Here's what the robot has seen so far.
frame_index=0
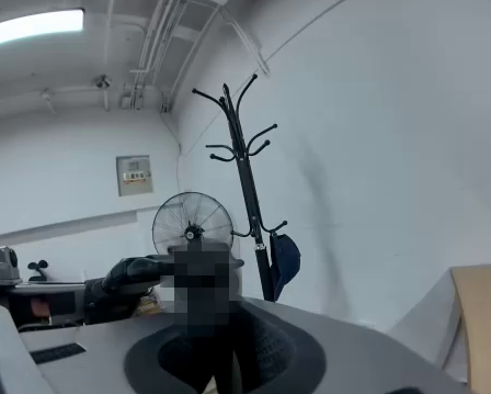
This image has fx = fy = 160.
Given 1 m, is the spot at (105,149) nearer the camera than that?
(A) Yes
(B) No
(B) No
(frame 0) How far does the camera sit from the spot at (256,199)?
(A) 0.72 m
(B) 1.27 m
(A) 0.72 m
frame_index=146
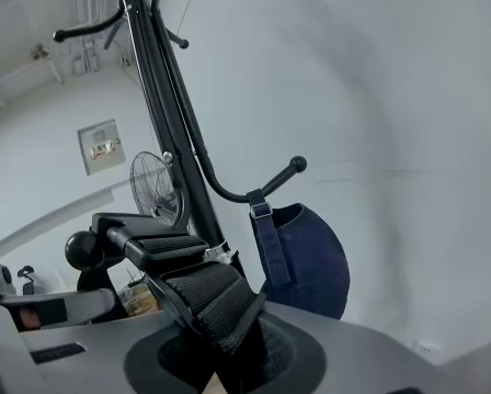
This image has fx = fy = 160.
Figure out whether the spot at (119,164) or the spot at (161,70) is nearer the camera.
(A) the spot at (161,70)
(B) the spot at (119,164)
(A) the spot at (161,70)
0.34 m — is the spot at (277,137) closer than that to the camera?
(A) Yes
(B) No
(B) No
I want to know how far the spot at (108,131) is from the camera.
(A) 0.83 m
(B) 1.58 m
(B) 1.58 m
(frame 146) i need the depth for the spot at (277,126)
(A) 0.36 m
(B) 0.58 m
(B) 0.58 m
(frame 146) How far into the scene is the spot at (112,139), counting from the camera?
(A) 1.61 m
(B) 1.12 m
(A) 1.61 m
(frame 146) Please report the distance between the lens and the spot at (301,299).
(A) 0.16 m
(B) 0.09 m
(A) 0.16 m
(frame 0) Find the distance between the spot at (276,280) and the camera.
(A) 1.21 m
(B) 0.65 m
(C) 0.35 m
(B) 0.65 m
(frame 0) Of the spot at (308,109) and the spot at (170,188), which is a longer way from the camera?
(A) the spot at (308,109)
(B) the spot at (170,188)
(B) the spot at (170,188)
